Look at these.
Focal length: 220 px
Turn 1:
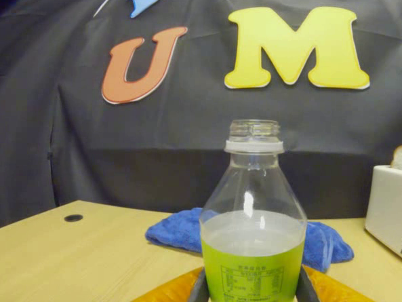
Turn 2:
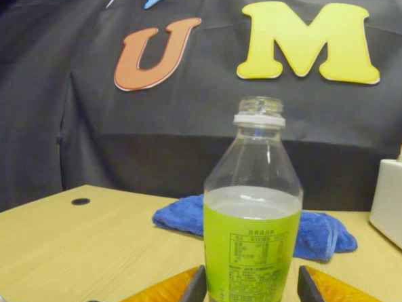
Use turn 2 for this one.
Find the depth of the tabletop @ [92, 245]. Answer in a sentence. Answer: The camera is 29.9 cm from the tabletop @ [92, 245].
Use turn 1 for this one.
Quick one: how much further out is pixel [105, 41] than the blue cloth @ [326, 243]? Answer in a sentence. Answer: That's about 48.9 cm.
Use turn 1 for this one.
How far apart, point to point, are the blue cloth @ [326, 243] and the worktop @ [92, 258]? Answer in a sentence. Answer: It comes to 38.6 cm.
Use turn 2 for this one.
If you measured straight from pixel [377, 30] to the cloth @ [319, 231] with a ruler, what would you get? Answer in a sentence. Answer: It comes to 54.9 cm.
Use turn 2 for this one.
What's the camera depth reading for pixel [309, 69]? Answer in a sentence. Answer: Its depth is about 41.9 cm.
